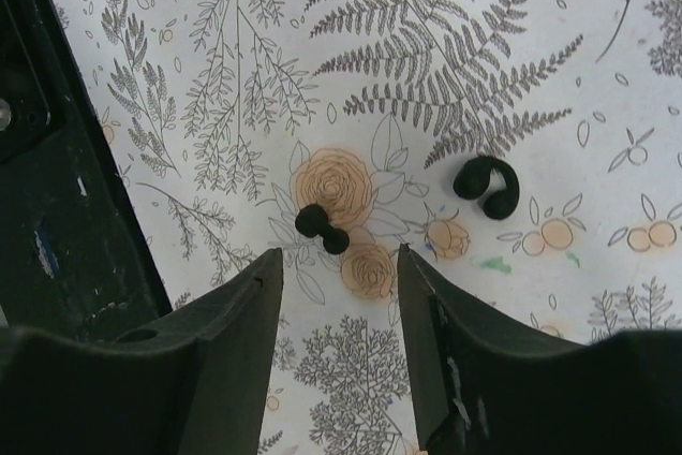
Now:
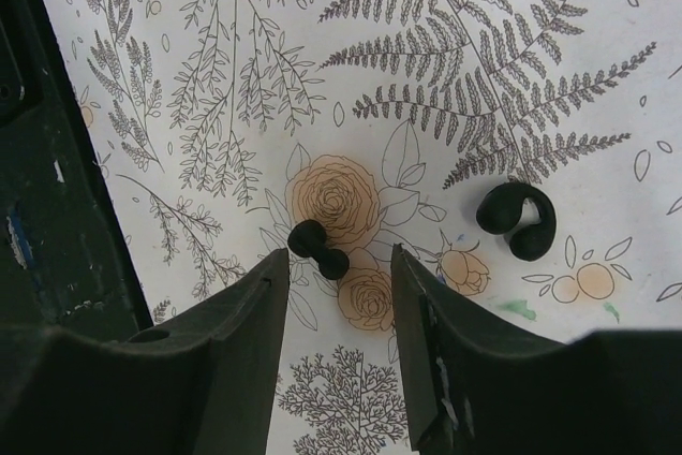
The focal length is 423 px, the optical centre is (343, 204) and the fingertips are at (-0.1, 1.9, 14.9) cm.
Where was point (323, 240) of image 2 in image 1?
[325, 221]
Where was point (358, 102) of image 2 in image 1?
[347, 102]
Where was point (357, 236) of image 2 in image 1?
[354, 216]
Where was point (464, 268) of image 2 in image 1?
[448, 235]
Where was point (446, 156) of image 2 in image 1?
[424, 140]
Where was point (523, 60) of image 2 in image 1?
[481, 56]
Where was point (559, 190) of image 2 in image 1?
[519, 160]
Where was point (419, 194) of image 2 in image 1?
[405, 175]
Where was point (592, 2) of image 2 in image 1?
[530, 6]
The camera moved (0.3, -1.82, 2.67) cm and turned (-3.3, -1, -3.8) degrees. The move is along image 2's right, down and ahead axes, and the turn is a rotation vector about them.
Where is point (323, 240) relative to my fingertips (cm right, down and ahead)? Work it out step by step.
In image 1: (325, 221)
Lens distortion: small
With the camera's turn undone = (325, 221) rotated by (3.3, 1, 3.8) degrees = (332, 196)
Disparity in y = 196 - 240 = -44 px
Pixels from centre = 196 - 204 = -8 px
Depth = (focal length · move down - pixels from centre · move ahead) / disparity = (423 · (-1.82) - (-8) · 2.67) / (-44) = (-769.86 - (-21.36)) / (-44) = -748.5 / (-44) = 17.0 cm
Right of the camera = (x - centre x) · depth / focal length = (323 - 343) · 17.0 / 423 = -0.8 cm
Down from the camera = (y - centre y) · depth / focal length = (240 - 204) · 17.0 / 423 = 1.4 cm
From the fingertips = (right, down, depth) - fingertips = (-0.8, 1.4, 17.0) - (-0.1, 1.9, 14.9) = (-0.7, -0.5, 2.1) cm
Between the fingers? no
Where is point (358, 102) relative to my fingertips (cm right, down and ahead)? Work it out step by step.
In image 1: (347, 102)
Lens distortion: small
With the camera's turn undone = (347, 102) rotated by (3.3, 1, 3.8) degrees = (362, 77)
Disparity in y = 77 - 102 = -25 px
Pixels from centre = 77 - 204 = -127 px
Depth = (focal length · move down - pixels from centre · move ahead) / disparity = (423 · (-1.82) - (-127) · 2.67) / (-25) = (-769.86 - (-339.09)) / (-25) = -430.77 / (-25) = 17.2 cm
Right of the camera = (x - centre x) · depth / focal length = (358 - 343) · 17.2 / 423 = 0.6 cm
Down from the camera = (y - centre y) · depth / focal length = (102 - 204) · 17.2 / 423 = -4.1 cm
From the fingertips = (right, down, depth) - fingertips = (0.6, -4.1, 17.2) - (-0.1, 1.9, 14.9) = (0.7, -6.0, 2.3) cm
Between the fingers? no
